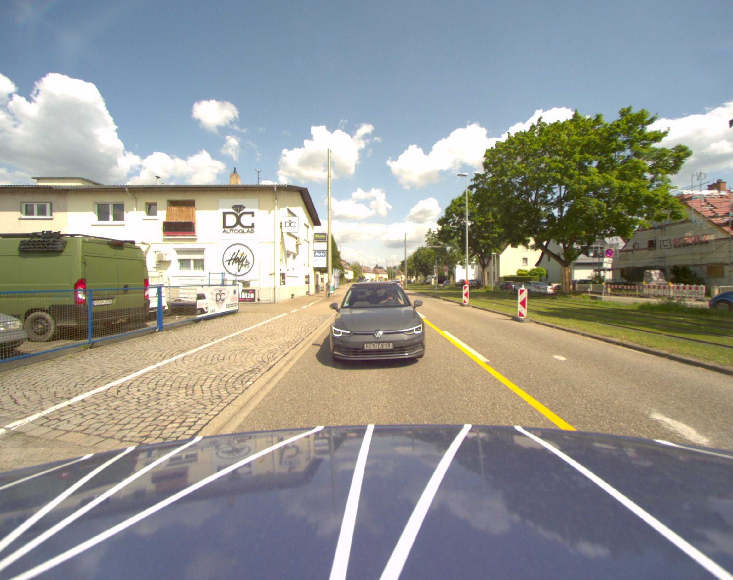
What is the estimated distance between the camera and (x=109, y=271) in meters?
7.58

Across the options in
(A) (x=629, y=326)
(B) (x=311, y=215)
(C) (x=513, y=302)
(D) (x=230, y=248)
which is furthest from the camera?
(B) (x=311, y=215)

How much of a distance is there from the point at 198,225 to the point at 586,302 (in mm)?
25034

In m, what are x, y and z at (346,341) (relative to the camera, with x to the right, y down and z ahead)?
(-0.34, 0.88, 4.95)

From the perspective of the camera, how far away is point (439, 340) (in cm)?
756

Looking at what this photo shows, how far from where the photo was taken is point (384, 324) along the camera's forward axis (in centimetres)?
514

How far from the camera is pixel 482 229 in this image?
36.8 m

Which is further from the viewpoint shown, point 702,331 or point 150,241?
point 150,241

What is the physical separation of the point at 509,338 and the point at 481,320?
318 centimetres

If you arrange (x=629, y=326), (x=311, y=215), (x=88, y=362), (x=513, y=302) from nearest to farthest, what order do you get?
(x=88, y=362) < (x=629, y=326) < (x=513, y=302) < (x=311, y=215)

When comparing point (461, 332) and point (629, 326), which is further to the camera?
point (629, 326)

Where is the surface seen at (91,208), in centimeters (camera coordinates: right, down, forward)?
(-1714, -508, 1808)

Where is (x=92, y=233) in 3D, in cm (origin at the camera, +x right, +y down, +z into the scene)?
(-1711, -355, 1814)

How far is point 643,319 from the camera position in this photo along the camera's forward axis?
1128 centimetres

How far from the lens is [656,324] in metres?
10.3

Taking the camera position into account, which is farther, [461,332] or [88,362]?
[461,332]

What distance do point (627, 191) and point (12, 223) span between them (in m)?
37.9

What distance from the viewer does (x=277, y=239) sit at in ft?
58.7

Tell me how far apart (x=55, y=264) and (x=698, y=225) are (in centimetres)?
4150

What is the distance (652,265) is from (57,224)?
5041 centimetres

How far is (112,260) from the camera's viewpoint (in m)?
7.66

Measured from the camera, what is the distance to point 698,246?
24.2 meters

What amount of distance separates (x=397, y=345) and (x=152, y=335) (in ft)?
24.4
